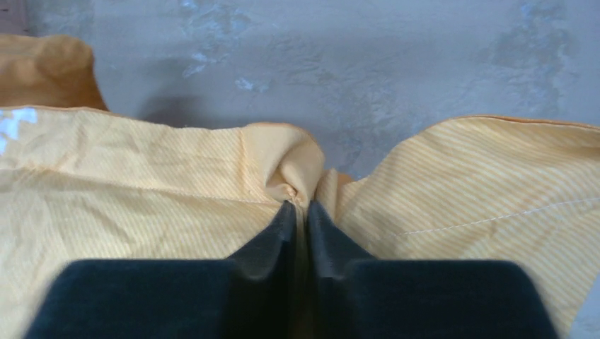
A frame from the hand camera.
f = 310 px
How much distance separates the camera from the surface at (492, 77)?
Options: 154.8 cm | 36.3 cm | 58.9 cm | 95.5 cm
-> 36.3 cm
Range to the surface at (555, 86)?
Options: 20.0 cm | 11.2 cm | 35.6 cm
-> 35.6 cm
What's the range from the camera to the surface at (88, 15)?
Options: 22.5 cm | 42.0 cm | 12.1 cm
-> 42.0 cm
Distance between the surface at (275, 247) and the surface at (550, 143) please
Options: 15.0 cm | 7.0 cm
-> 15.0 cm
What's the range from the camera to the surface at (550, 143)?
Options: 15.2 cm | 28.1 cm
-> 15.2 cm
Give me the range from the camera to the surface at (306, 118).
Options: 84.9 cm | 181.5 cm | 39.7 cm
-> 39.7 cm
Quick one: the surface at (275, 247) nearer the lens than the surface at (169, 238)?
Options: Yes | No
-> Yes
